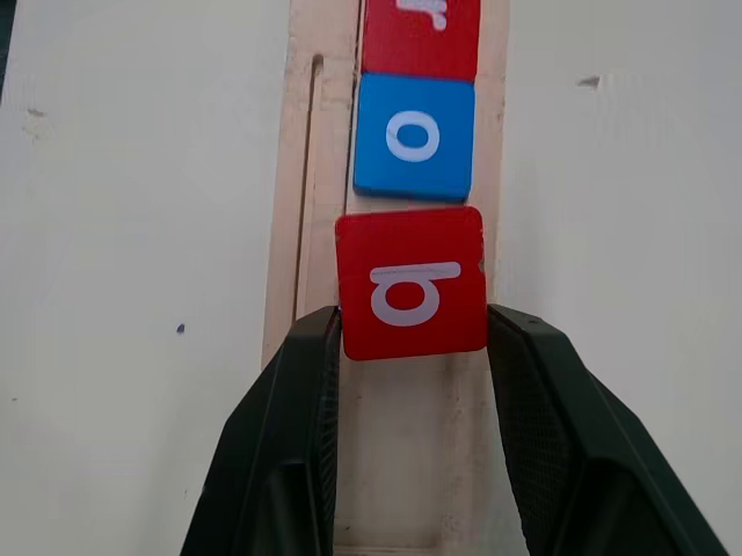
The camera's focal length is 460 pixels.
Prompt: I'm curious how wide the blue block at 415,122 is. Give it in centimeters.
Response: 2.9

